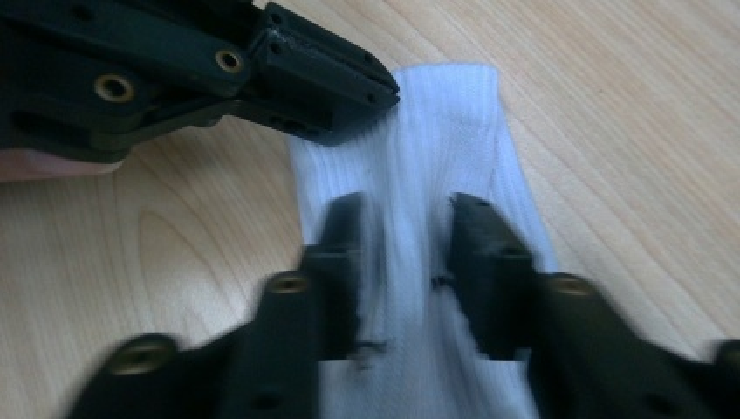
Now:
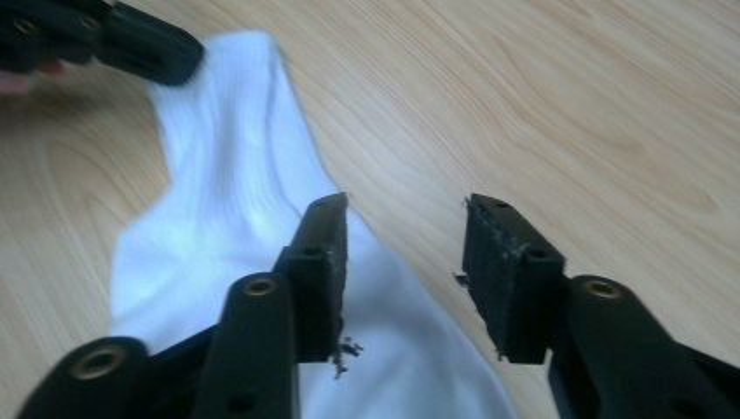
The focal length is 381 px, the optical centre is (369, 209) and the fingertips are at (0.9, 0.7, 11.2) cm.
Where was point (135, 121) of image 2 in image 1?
[262, 190]
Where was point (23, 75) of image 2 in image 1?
[106, 164]
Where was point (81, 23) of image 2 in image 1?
[215, 63]
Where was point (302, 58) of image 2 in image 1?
[533, 110]
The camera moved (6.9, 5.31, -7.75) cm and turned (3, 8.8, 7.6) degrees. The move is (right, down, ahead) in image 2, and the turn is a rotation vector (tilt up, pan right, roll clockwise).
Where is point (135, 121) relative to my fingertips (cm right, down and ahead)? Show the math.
Match in image 1: (262, 190)
Lens distortion: small
With the camera's turn undone = (262, 190) rotated by (-3, -8.8, -7.6) degrees = (195, 229)
Parallax in y = 229 - 121 = 108 px
Pixels from centre = 229 - 209 = 20 px
Depth = (focal length * move down - pixels from centre * move ahead) / parallax = (381 * 5.31 - 20 * (-7.75)) / 108 = (2023.11 - (-155)) / 108 = 2178.11 / 108 = 20.2 cm
Right of the camera = (x - centre x) * depth / focal length = (135 - 369) * 20.2 / 381 = -12.4 cm
Down from the camera = (y - centre y) * depth / focal length = (121 - 209) * 20.2 / 381 = -4.7 cm
Offset = (right, down, depth) - fingertips = (-12.4, -4.7, 20.2) - (0.9, 0.7, 11.2) = (-13.3, -5.4, 9.0) cm
Would closing now pinch that exact spot? no
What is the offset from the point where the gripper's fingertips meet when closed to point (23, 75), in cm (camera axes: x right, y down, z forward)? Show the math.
Match in image 1: (106, 164)
Lens distortion: small
With the camera's turn undone = (106, 164) rotated by (-3, -8.8, -7.6) degrees = (7, 223)
Parallax in y = 223 - 75 = 148 px
Pixels from centre = 223 - 209 = 14 px
Depth = (focal length * move down - pixels from centre * move ahead) / parallax = (381 * 5.31 - 14 * (-7.75)) / 148 = (2023.11 - (-108.5)) / 148 = 2131.61 / 148 = 14.4 cm
Right of the camera = (x - centre x) * depth / focal length = (23 - 369) * 14.4 / 381 = -13.1 cm
Down from the camera = (y - centre y) * depth / focal length = (75 - 209) * 14.4 / 381 = -5.1 cm
Offset = (right, down, depth) - fingertips = (-13.1, -5.1, 14.4) - (0.9, 0.7, 11.2) = (-14.0, -5.8, 3.2) cm
Would closing now pinch that exact spot? no
